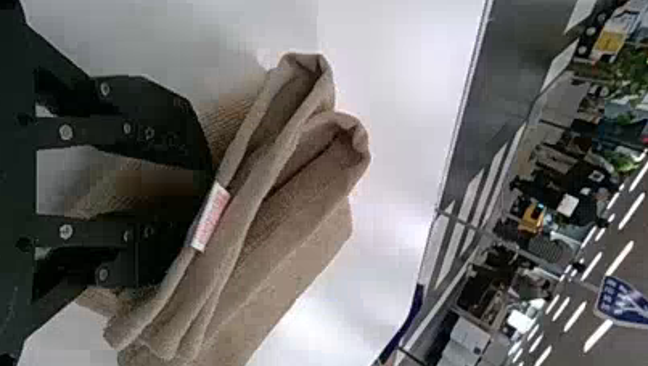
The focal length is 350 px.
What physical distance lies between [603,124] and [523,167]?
1741 millimetres

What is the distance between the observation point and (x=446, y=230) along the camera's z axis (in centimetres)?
448.0

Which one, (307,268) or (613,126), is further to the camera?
(613,126)

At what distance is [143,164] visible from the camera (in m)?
0.17

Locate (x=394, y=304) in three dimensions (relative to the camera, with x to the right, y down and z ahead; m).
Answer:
(0.148, 0.255, 0.728)

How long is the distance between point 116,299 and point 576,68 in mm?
8851

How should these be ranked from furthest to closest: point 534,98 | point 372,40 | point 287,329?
1. point 534,98
2. point 287,329
3. point 372,40

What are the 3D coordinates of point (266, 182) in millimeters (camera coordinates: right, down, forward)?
(-32, 0, 192)

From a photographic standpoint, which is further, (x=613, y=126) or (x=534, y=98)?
(x=613, y=126)

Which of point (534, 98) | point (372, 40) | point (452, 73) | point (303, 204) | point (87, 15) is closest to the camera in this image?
point (87, 15)

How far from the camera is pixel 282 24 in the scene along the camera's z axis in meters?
0.22

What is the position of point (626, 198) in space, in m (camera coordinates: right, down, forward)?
(6.004, 0.303, 6.773)

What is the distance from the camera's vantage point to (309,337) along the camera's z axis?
45.6 centimetres

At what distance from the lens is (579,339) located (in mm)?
5778

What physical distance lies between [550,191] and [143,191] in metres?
8.08

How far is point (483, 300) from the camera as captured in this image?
7632 mm

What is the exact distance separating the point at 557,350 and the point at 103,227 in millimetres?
8033

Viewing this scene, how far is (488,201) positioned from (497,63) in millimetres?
3102

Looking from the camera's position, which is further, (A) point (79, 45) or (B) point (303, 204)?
(B) point (303, 204)

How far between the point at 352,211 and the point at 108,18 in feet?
0.98

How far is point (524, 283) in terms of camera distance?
732.5 centimetres

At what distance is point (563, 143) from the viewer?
271.26 inches

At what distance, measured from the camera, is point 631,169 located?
21.328 ft
